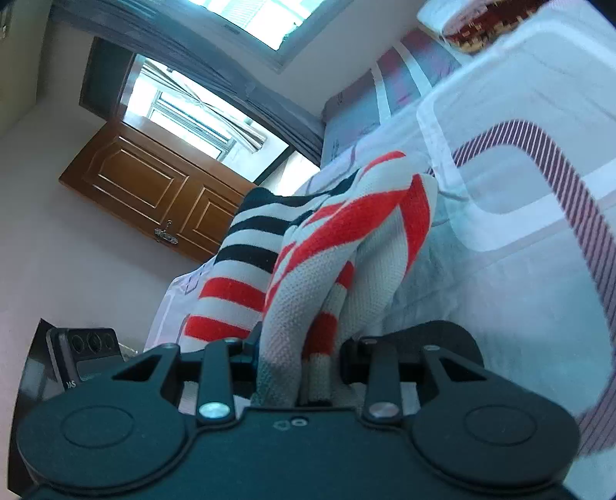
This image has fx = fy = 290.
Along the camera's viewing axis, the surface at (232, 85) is 1.5 m out.
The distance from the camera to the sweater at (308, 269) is 0.1 m.
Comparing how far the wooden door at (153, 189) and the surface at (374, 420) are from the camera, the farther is the wooden door at (153, 189).
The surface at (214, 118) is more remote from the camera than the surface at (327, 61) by 1.7 m.
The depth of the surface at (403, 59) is 1.1 m.
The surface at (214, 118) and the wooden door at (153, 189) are 1.8 m apart.
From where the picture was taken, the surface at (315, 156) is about 1.8 m away.
